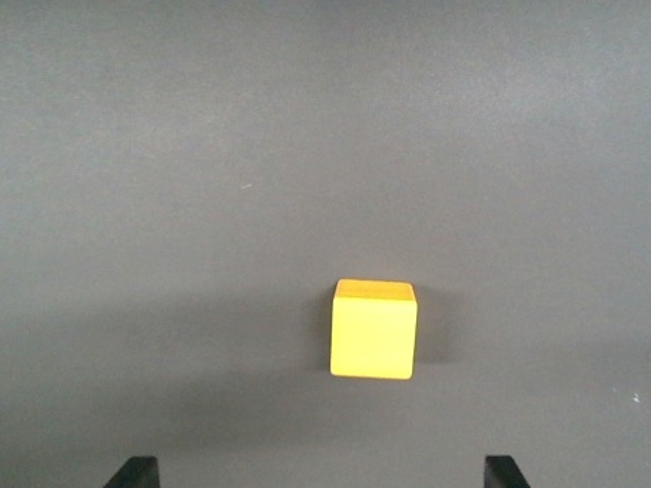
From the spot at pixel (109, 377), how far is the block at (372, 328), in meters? 0.204 meters
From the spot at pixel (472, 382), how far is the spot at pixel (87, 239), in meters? 0.286 meters
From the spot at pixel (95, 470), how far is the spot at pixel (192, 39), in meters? 0.319 meters
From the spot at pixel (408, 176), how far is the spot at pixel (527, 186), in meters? 0.078 meters
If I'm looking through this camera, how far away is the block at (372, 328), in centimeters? 33.0 centimeters
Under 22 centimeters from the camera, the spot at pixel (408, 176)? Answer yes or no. no
